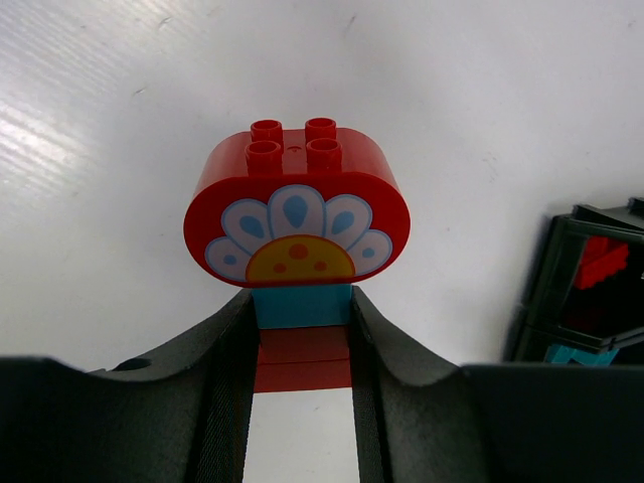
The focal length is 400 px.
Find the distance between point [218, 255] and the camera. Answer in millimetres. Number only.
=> 112
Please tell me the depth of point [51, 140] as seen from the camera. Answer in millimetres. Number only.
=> 212
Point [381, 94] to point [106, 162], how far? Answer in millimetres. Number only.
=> 182
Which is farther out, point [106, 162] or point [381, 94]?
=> point [381, 94]
